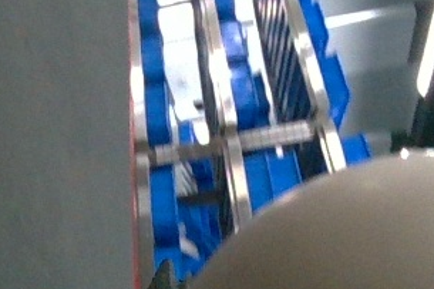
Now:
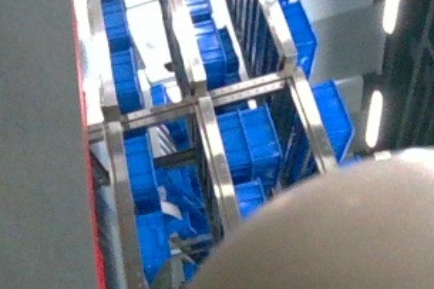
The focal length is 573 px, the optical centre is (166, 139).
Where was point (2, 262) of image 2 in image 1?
[61, 271]
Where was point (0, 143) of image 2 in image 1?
[66, 161]
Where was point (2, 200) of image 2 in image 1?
[64, 213]
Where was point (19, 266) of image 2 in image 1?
[73, 278]
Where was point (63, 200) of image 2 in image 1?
[110, 221]
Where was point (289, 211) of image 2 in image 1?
on the gripper
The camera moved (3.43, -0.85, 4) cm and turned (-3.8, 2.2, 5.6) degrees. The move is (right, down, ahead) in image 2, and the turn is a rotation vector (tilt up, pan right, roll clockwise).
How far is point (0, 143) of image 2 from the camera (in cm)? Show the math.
Match in image 1: (66, 161)
Lens distortion: small
Without the rotation = (66, 161) rotated by (3.8, -2.2, -5.6) degrees = (44, 134)
Parallax in x = 44 - 0 = 44 px
Pixels from centre = 44 - 166 = -122 px
Depth = (focal length * move right - pixels from centre * move ahead) / parallax = (573 * 3.43 - (-122) * 4) / 44 = (1965.39 - (-488)) / 44 = 2453.39 / 44 = 55.8 cm
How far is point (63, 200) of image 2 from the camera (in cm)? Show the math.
Match in image 1: (110, 221)
Lens distortion: small
Without the rotation = (110, 221) rotated by (3.8, -2.2, -5.6) degrees = (95, 189)
Parallax in x = 95 - 63 = 32 px
Pixels from centre = 95 - 166 = -71 px
Depth = (focal length * move right - pixels from centre * move ahead) / parallax = (573 * 3.43 - (-71) * 4) / 32 = (1965.39 - (-284)) / 32 = 2249.39 / 32 = 70.3 cm
